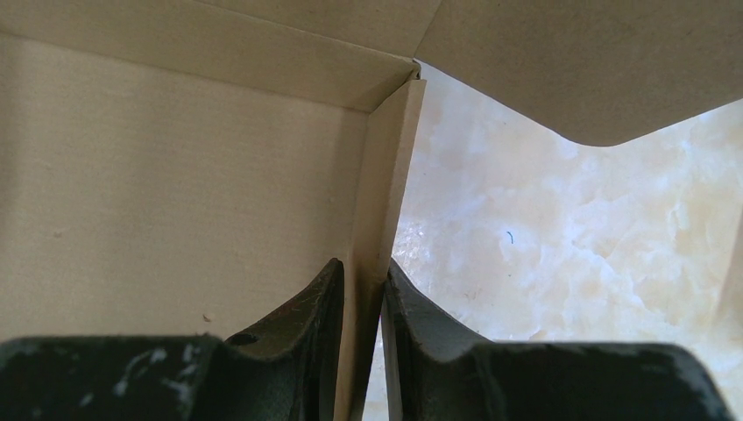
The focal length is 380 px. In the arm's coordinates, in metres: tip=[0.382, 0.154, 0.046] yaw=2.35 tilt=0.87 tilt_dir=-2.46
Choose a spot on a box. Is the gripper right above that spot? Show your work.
Box: at (209, 117)
Going straight down, the gripper lands at: (361, 265)
Gap right in the picture ≈ -0.063 m
Gap up in the picture ≈ 0.060 m
Picture right, in the arm's axes = (cos(yaw), sin(yaw)) = (cos(2.35), sin(2.35)) = (-0.703, 0.711)
Picture up, in the arm's axes = (-sin(yaw), cos(yaw)) = (-0.711, -0.703)
Move = gap right · picture right + gap up · picture up = -0.063 · (-0.703, 0.711) + 0.060 · (-0.711, -0.703) = (0.002, -0.087) m
New position = tip + move = (0.382, 0.154) + (0.002, -0.087) = (0.384, 0.067) m
Distance to move = √(0.002² + (-0.087)²) = 0.087 m
Lined up (within 0.02 m)? 0.087 ≥ 0.02, so no
